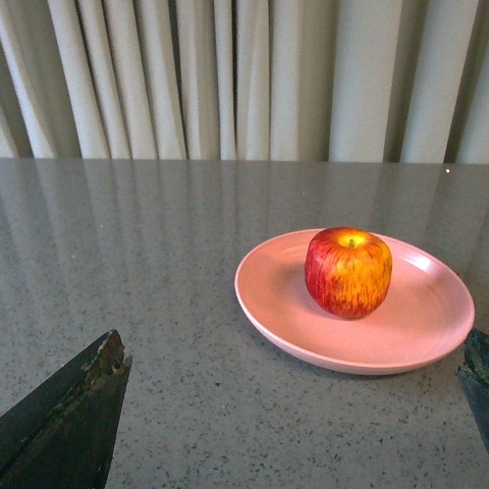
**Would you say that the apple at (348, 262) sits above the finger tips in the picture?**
Yes

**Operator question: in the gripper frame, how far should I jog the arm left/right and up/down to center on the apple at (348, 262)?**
Right: 0.065 m / down: 0.091 m

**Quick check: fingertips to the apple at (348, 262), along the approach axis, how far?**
0.183 m

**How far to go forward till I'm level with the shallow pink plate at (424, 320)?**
0.183 m

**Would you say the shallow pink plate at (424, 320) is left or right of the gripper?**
Right

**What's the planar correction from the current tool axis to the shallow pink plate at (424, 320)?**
Right: 0.135 m / down: 0.148 m

